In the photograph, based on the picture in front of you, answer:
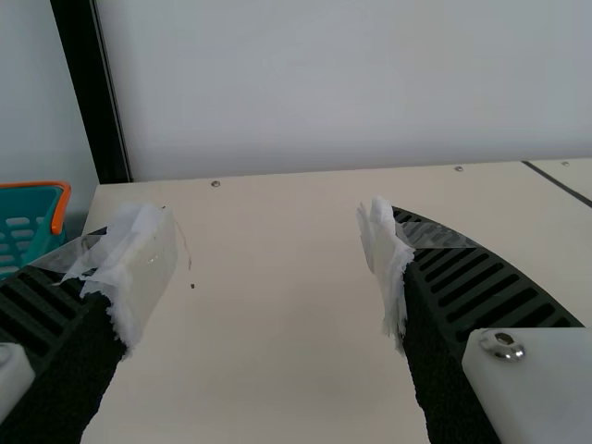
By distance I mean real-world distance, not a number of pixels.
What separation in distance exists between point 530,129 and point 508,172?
0.12 m

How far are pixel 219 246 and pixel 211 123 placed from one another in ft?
0.72

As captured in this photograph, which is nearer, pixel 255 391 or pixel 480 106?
pixel 255 391

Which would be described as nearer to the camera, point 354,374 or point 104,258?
point 104,258

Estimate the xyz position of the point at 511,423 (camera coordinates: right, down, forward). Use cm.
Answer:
(3.4, 3.3, 5.6)

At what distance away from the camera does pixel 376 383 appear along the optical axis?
0.33 m

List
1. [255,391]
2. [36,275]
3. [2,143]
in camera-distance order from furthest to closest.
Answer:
[2,143] > [255,391] > [36,275]

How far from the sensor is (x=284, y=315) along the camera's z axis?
1.246ft

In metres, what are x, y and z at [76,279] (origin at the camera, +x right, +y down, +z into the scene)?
(-0.057, 0.016, 0.092)

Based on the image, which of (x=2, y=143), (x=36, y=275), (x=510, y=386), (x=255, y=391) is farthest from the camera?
(x=2, y=143)

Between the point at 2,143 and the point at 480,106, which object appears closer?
the point at 2,143

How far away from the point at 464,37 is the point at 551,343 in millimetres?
629

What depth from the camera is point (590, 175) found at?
68.6 centimetres

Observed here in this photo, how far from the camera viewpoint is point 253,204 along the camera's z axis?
20.61 inches

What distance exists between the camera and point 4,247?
463 mm

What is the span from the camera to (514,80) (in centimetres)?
63.4

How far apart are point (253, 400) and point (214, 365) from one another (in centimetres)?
4.9

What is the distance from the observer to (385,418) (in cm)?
30.8

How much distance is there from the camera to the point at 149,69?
0.50 metres

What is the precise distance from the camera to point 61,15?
40.8 cm

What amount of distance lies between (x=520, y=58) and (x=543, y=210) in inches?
10.31

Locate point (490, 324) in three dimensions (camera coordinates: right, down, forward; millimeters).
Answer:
(42, 23, 77)

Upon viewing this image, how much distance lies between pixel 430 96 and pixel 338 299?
41.1 centimetres
